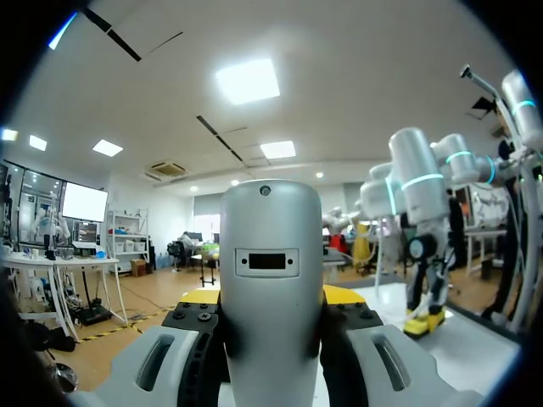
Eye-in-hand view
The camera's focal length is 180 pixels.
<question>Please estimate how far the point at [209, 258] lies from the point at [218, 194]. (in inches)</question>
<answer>about 151.5 in</answer>
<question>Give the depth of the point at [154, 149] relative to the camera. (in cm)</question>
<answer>about 270.0 cm</answer>
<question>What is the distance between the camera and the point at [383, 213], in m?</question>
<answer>about 0.416 m</answer>
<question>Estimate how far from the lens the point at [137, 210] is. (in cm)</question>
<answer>about 378.0 cm</answer>
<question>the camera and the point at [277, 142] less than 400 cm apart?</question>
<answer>yes</answer>
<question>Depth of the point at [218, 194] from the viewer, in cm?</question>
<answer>about 559.6 cm</answer>
